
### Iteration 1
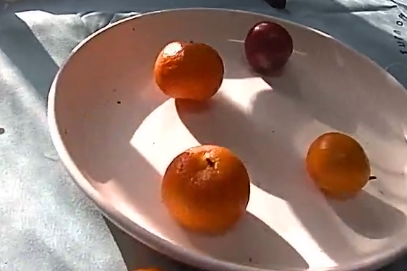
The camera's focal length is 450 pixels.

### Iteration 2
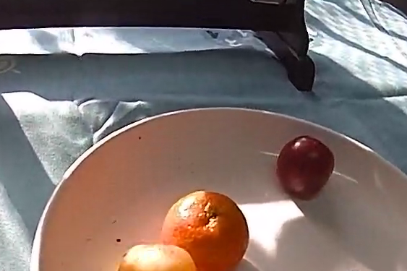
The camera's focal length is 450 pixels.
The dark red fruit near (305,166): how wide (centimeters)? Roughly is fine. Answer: approximately 4 cm
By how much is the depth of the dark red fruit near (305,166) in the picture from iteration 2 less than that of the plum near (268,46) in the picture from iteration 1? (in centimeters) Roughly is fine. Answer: 5 cm
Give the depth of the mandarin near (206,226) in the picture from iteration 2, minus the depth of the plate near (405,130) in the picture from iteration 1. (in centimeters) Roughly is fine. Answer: -7 cm
